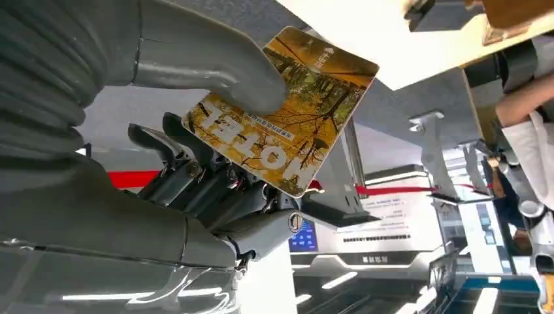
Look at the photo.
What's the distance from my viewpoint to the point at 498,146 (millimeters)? Approximately 1577 mm.
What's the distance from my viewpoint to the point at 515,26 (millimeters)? Approximately 161 mm.
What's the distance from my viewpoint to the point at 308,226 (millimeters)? Approximately 8343 mm.
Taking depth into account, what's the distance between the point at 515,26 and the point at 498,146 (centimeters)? approx 180.0 cm
